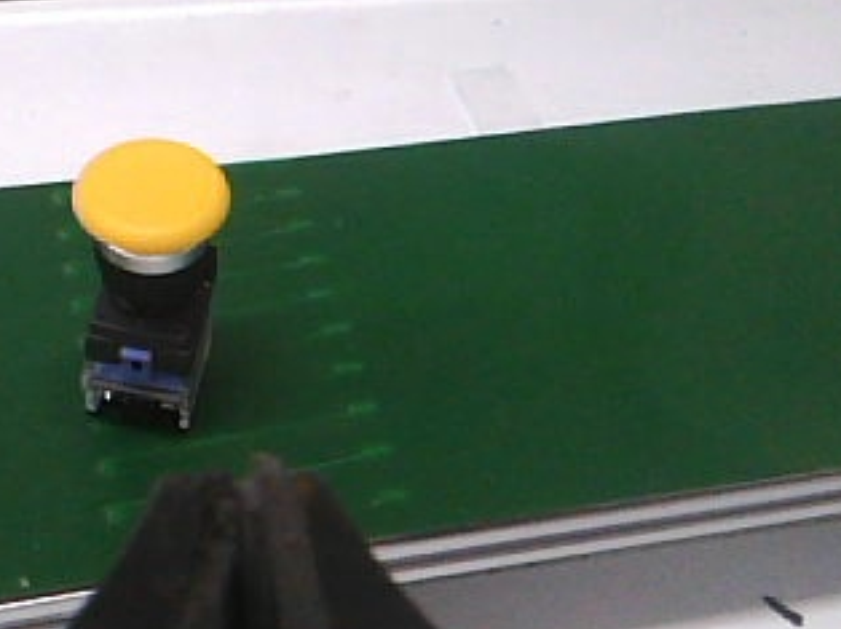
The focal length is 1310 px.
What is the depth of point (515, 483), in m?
0.353
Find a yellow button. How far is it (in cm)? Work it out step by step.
Pixel: (154, 196)
Edges: (73, 198), (228, 198)
Apparent span = 228 - 73 = 155 px
Physical span ≈ 3.7 cm
Distance = focal length × physical span / apparent span = 1310 × 3.7 / 155 = 31.3 cm
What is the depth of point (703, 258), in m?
0.417
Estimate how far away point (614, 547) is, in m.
0.361
